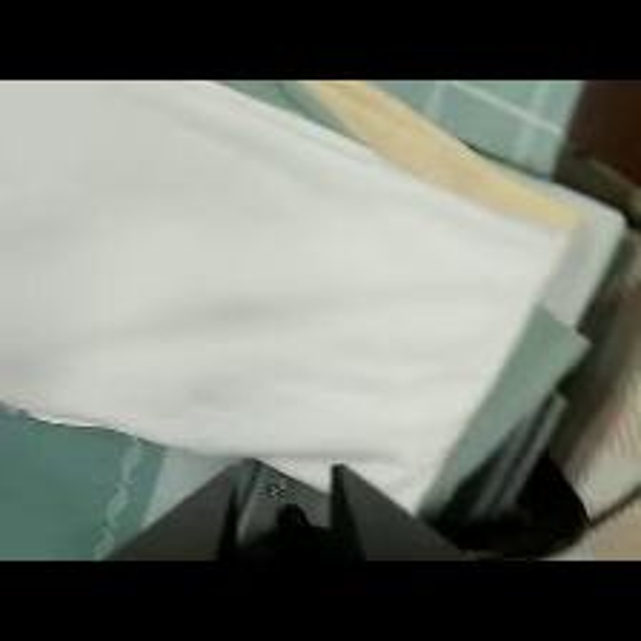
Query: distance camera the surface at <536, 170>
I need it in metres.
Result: 0.390 meters.
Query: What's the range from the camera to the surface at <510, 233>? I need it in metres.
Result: 0.385 meters.
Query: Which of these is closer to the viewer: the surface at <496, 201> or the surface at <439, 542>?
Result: The surface at <439, 542>.
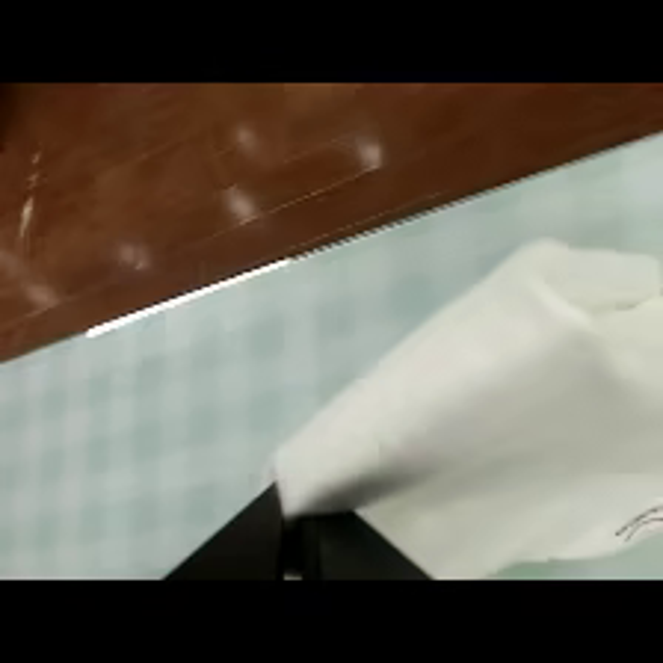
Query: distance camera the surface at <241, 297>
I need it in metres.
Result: 0.722 meters.
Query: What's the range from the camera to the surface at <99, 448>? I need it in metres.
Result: 0.783 meters.
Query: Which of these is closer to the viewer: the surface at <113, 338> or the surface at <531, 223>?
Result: The surface at <531, 223>.
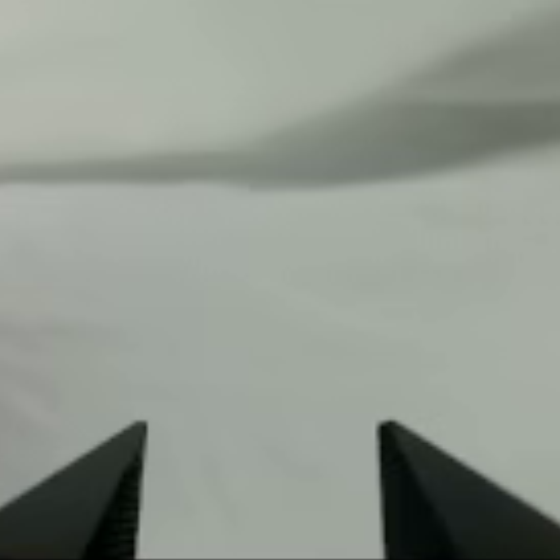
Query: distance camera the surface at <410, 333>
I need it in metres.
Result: 0.281 meters.
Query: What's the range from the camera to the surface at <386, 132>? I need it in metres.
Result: 0.272 meters.
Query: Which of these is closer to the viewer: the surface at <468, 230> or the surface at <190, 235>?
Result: The surface at <468, 230>.
